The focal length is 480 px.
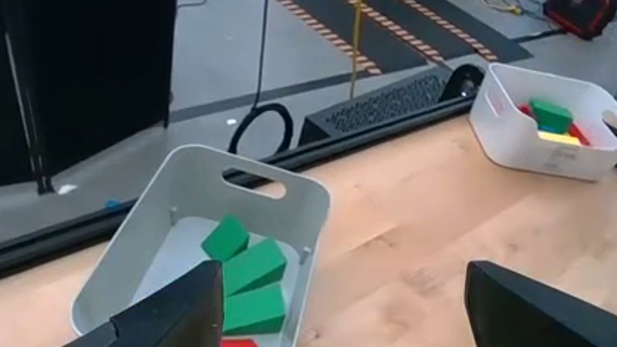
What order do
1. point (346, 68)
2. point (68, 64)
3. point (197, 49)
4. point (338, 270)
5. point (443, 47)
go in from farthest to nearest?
point (443, 47) > point (346, 68) > point (197, 49) > point (68, 64) > point (338, 270)

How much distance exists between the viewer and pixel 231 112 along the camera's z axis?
2.096 m

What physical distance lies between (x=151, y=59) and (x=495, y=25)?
2972mm

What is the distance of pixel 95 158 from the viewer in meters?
1.683

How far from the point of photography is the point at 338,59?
271.5 cm

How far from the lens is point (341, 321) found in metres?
0.402

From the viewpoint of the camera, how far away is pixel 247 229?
44.8cm

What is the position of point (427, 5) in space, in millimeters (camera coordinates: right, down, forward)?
(898, -1272, 3736)

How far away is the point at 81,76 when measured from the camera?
4.703 feet

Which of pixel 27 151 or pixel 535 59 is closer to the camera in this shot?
pixel 27 151

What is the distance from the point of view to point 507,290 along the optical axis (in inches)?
3.44

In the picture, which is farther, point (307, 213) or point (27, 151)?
point (27, 151)

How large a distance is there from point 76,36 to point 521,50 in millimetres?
3076

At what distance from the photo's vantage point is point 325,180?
0.535 m

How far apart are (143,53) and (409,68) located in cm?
171.1

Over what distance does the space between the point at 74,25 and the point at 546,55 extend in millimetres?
3274

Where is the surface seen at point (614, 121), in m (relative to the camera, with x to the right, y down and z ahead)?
(0.436, -0.073, 0.692)

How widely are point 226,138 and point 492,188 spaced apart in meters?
1.479

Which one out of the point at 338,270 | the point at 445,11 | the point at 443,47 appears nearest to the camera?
the point at 338,270

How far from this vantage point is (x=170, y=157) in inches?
15.35

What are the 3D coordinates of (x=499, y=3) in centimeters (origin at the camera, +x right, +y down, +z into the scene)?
(161.2, -142.9, 416.2)

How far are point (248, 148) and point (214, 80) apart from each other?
588 mm

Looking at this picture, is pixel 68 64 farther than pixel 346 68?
No
